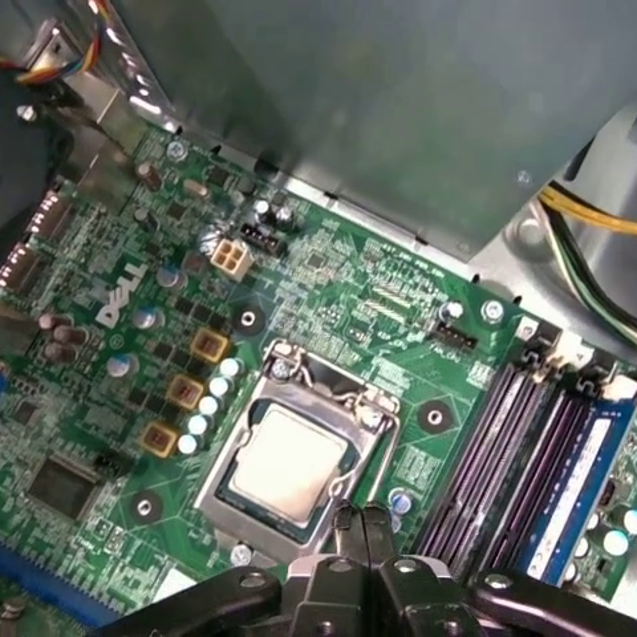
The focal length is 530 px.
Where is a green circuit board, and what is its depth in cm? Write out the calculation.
Pixel: (347, 295)
Edges: (112, 607), (310, 203)
Apparent span = sqrt((310 - 112)**2 + (607 - 203)**2) = 450 px
Actual span ~ 16.0 cm
Depth = focal length * actual span / apparent span = 530 * 16.0 / 450 = 18.8 cm
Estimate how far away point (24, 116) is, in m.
0.130
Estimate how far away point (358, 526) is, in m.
0.138
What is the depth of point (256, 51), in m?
0.135
